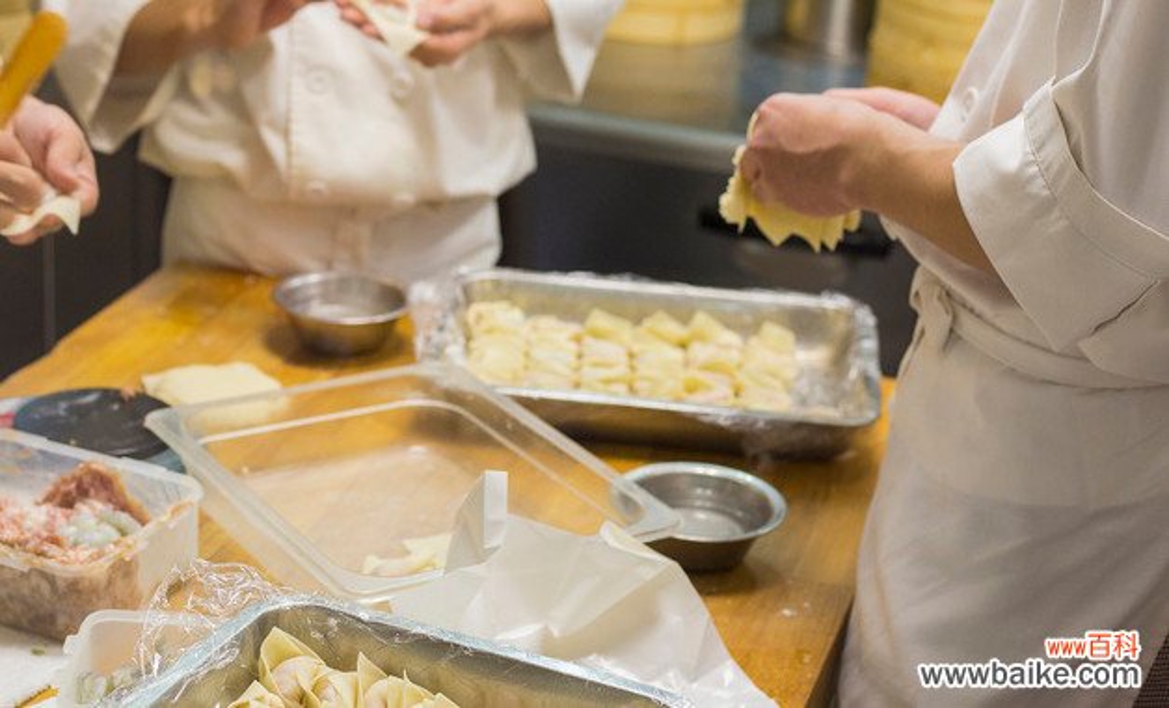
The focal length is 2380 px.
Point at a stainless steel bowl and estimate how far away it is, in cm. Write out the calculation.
Position in the image: (712, 511)
Edges: (626, 477), (773, 530)
Apparent size = √((773 − 626)² + (530 − 477)²) = 156 px
True size ≈ 11.0 cm
Distance from the camera = focal length × true size ÷ apparent size = 2380 × 11.0 ÷ 156 = 167.8 cm
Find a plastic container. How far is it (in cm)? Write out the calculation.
Position in the image: (386, 472)
Edges: (188, 468), (676, 517)
Apparent size = √((676 − 188)² + (517 − 468)²) = 490 px
True size ≈ 34.0 cm
Distance from the camera = focal length × true size ÷ apparent size = 2380 × 34.0 ÷ 490 = 165.1 cm
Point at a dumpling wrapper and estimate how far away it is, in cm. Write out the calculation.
Position in the image: (780, 215)
Edges: (723, 192), (842, 237)
Apparent size = √((842 − 723)² + (237 − 192)²) = 127 px
True size ≈ 9.1 cm
Distance from the camera = focal length × true size ÷ apparent size = 2380 × 9.1 ÷ 127 = 170.5 cm
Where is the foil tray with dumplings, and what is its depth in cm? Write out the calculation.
Position in the image: (680, 422)
Edges: (412, 313), (877, 392)
Apparent size = √((877 − 412)² + (392 − 313)²) = 472 px
True size ≈ 37.2 cm
Distance from the camera = focal length × true size ÷ apparent size = 2380 × 37.2 ÷ 472 = 187.6 cm
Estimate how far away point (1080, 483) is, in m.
1.531
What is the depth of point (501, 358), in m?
1.826
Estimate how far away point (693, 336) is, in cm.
191.6
